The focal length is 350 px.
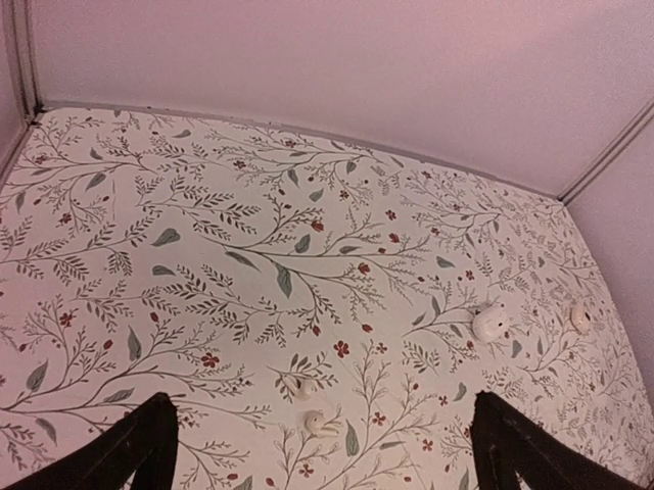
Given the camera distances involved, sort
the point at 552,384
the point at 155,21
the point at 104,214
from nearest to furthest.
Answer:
the point at 104,214 < the point at 155,21 < the point at 552,384

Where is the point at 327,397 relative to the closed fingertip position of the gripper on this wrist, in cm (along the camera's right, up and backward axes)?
(0.3, -9.3, -20.6)

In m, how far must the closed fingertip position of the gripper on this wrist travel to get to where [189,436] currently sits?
0.210

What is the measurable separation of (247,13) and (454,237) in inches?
16.70

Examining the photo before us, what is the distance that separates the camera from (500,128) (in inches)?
22.98

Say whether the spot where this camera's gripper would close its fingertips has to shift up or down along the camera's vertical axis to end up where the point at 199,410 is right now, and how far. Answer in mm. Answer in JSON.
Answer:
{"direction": "down", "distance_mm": 89}

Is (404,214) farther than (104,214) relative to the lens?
Yes

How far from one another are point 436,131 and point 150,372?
563 millimetres

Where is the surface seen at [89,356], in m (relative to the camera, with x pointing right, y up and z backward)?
(-0.200, -0.099, -0.240)

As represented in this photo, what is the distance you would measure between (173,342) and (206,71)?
0.356 m

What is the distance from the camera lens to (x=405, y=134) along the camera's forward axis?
1.883 ft

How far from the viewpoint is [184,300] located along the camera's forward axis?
304mm

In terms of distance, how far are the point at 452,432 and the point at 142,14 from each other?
60.9cm

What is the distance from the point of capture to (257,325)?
12.50 inches

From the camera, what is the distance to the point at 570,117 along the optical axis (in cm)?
57.3

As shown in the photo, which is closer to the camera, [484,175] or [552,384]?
[552,384]

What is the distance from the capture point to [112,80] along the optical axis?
397mm

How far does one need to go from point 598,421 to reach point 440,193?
477 mm

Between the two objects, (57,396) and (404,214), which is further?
(404,214)

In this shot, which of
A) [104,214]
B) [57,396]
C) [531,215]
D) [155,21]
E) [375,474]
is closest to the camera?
[57,396]

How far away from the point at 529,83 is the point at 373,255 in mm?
433

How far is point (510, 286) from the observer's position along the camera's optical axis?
1.587ft

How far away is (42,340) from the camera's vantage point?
22.8 cm

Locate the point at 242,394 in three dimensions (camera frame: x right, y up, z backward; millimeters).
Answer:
(-70, -133, -275)

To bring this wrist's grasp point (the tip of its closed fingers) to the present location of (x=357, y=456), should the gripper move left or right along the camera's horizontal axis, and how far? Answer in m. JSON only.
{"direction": "right", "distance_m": 0.030}

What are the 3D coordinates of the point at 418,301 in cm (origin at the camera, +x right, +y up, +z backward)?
(11.3, -7.3, -40.2)

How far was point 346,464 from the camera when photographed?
0.266 metres
